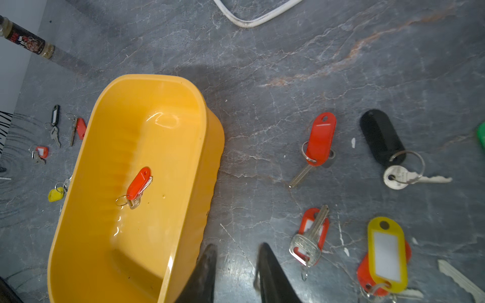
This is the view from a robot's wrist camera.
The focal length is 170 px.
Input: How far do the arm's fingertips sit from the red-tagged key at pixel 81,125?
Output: The gap is 39 cm.
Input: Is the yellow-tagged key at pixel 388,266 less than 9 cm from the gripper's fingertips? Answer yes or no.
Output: no
